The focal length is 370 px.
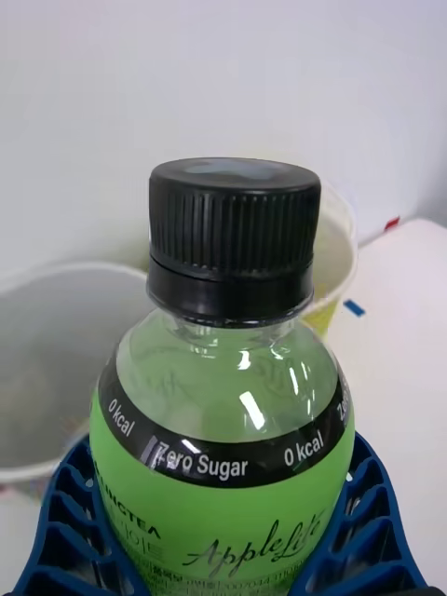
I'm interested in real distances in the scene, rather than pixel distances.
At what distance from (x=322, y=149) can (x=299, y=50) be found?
13.5cm

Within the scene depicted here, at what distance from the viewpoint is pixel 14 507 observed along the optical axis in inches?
16.64

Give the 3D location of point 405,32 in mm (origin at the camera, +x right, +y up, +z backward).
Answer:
(249, 364, -493)

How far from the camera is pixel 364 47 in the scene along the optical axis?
18.41 inches

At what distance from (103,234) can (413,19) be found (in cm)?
50.2

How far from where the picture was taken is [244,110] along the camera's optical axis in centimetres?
41.2

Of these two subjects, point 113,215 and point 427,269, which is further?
point 427,269

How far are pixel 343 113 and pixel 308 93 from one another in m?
0.077

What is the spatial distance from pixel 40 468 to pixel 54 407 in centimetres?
20.6

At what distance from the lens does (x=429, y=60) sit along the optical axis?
53.7cm

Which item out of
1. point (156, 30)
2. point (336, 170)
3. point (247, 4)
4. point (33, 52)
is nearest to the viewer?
point (33, 52)

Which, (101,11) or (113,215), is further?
(113,215)

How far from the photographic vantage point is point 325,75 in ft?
1.489

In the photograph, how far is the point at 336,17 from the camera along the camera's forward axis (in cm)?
42.3

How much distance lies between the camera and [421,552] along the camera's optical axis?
1.218 feet

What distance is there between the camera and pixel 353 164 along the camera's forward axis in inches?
22.50

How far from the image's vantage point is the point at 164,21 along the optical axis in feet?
1.062

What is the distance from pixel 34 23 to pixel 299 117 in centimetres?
30.5

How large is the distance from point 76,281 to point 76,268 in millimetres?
13

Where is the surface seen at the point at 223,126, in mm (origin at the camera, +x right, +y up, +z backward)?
(2, 195, -408)

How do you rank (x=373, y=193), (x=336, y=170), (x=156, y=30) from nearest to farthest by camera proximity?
(x=156, y=30), (x=336, y=170), (x=373, y=193)

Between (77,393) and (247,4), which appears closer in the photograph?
(247,4)

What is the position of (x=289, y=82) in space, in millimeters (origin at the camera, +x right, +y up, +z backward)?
(79, 256, -428)
